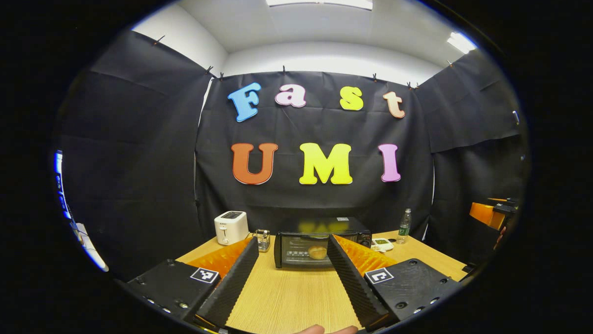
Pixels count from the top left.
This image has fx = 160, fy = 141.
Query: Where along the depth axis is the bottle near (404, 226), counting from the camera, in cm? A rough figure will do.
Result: approximately 56 centimetres
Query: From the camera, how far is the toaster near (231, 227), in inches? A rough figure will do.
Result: approximately 23 inches
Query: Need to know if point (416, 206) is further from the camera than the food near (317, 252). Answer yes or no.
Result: yes
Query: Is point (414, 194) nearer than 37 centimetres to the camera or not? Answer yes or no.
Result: no
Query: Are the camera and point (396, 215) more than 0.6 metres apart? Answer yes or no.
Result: yes
